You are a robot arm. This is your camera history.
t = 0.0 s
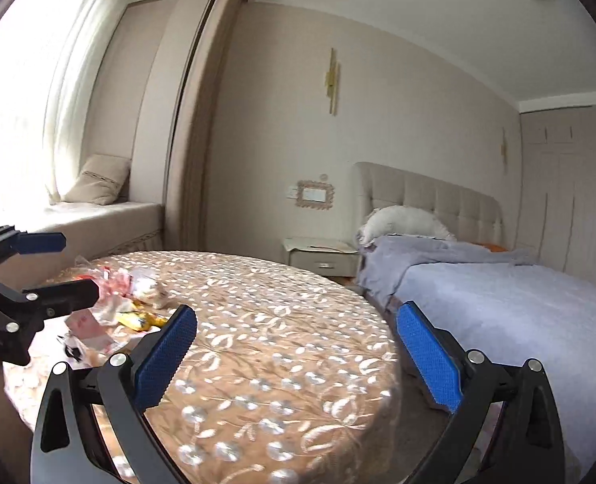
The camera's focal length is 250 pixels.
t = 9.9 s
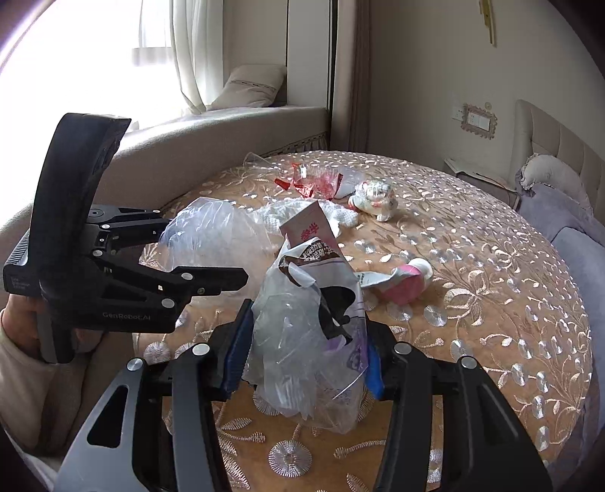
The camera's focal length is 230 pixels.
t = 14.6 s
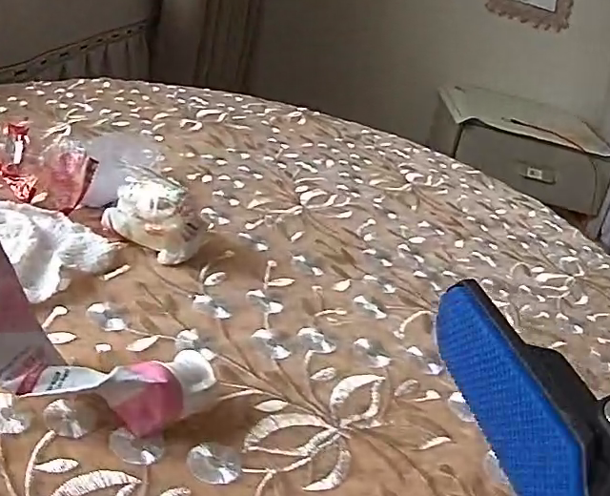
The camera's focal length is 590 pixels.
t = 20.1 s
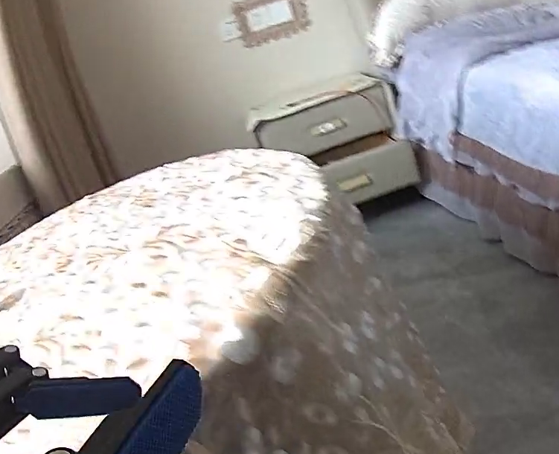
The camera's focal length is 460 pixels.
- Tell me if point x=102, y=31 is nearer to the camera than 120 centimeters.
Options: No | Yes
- No
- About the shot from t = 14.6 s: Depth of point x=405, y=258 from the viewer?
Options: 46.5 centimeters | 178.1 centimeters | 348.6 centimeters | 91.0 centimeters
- 46.5 centimeters
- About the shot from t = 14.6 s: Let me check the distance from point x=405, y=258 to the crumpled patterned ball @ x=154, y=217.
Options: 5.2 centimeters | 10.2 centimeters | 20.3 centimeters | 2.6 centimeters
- 20.3 centimeters
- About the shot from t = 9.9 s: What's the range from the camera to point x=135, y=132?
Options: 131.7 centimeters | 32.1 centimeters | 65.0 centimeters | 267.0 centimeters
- 65.0 centimeters
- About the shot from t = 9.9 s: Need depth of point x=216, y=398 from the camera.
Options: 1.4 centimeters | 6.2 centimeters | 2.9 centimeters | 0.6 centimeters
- 6.2 centimeters
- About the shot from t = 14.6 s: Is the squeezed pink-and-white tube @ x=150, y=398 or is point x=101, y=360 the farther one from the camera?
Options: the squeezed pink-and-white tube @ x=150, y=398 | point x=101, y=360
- point x=101, y=360
